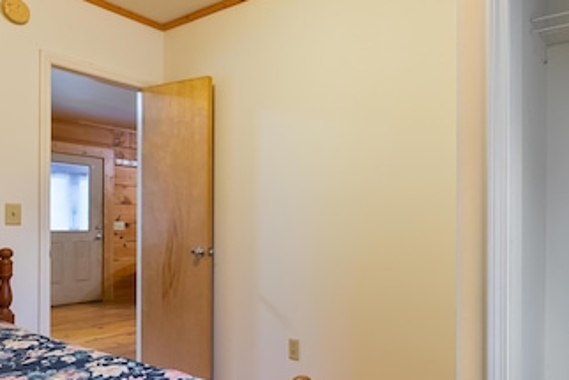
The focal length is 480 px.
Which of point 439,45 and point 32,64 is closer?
point 439,45

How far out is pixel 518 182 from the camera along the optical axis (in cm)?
124

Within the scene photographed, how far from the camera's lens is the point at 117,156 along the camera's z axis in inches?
262

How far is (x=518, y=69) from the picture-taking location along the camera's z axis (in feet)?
4.15

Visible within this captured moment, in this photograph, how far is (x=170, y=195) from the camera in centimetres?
305

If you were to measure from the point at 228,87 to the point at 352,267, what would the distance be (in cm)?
132

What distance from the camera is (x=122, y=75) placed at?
315 cm

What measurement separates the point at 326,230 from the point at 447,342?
31.9 inches

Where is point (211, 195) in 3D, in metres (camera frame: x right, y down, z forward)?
(-0.40, 0.04, 2.89)

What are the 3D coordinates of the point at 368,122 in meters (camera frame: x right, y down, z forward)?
(0.42, -0.31, 2.26)

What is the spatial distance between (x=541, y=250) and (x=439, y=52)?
38.4 inches

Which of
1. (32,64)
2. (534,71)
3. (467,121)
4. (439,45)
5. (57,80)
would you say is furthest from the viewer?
(57,80)

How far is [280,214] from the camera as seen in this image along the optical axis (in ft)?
8.51

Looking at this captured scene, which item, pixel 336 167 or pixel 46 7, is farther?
pixel 46 7

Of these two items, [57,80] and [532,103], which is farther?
[57,80]

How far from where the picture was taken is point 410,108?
6.95 ft

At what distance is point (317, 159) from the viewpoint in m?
2.45

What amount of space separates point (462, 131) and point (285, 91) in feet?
4.77

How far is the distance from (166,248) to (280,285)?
2.81ft

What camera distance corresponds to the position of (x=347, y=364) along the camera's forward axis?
2279mm

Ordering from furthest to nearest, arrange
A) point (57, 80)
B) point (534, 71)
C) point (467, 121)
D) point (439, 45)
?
point (57, 80) → point (439, 45) → point (534, 71) → point (467, 121)

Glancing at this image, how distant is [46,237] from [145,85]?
3.62ft

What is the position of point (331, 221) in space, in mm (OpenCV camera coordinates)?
(252, 166, 2381)
